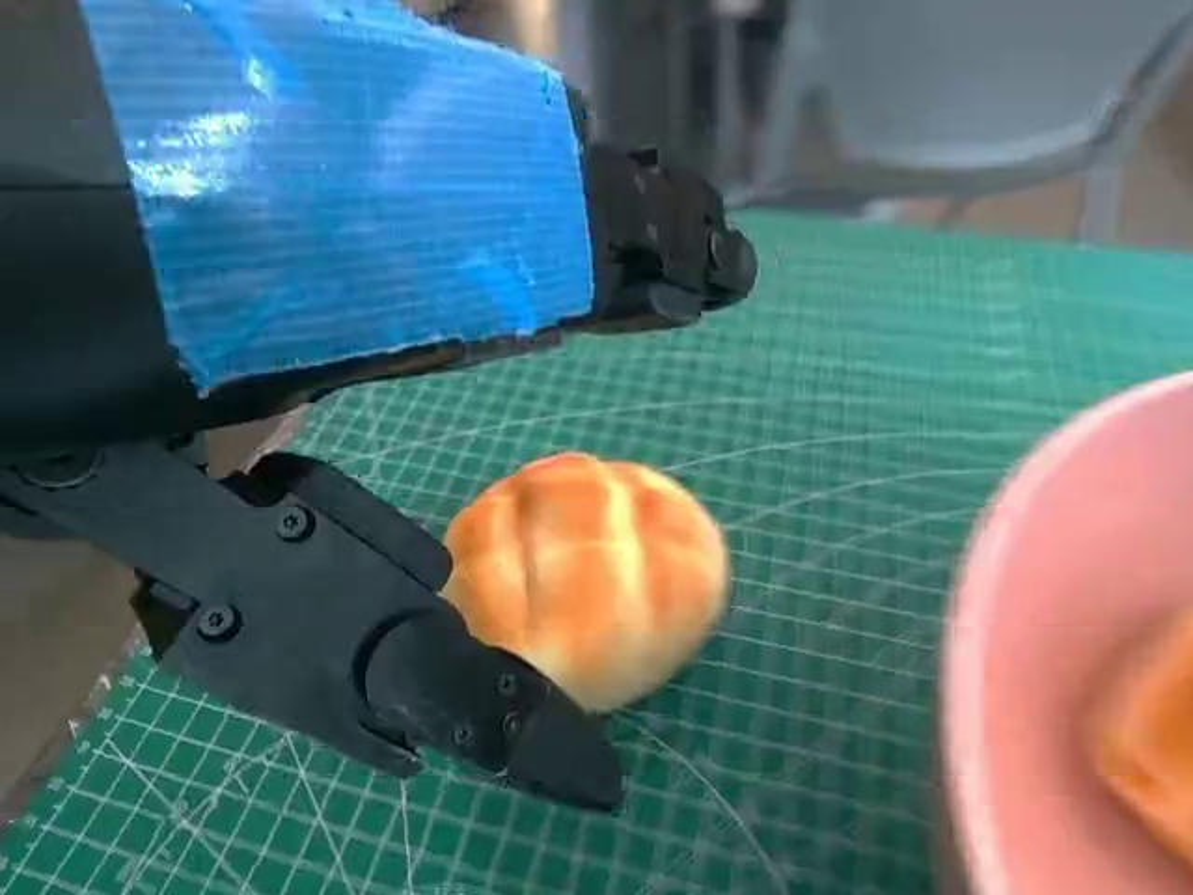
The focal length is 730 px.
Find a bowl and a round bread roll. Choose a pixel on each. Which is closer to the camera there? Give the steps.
Bowl: at (1074, 569), depth ≈ 14.9 cm
Round bread roll: at (589, 573), depth ≈ 17.9 cm
Comparison: 14.9 < 17.9
Closer to the camera: bowl
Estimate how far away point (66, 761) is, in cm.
19.9
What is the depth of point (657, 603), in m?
0.181
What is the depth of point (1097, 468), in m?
0.136
